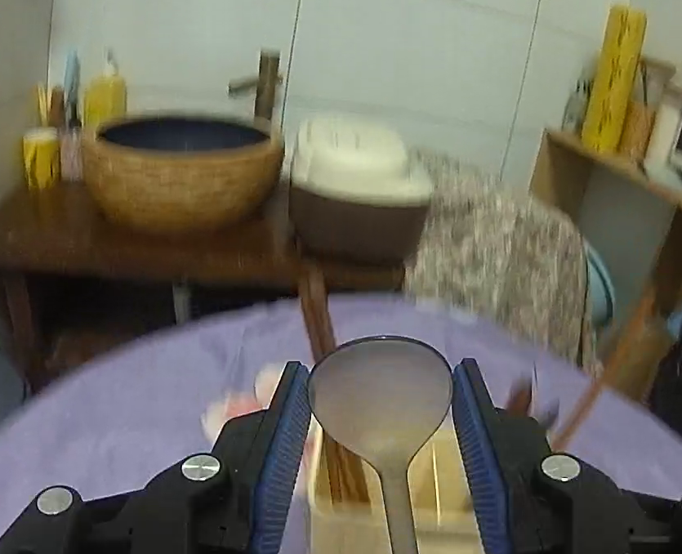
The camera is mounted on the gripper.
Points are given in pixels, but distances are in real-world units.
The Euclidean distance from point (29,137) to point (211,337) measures 71.1 centimeters.
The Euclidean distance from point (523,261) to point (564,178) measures 58.9 centimeters.
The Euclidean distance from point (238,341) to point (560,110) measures 110.2 centimeters.
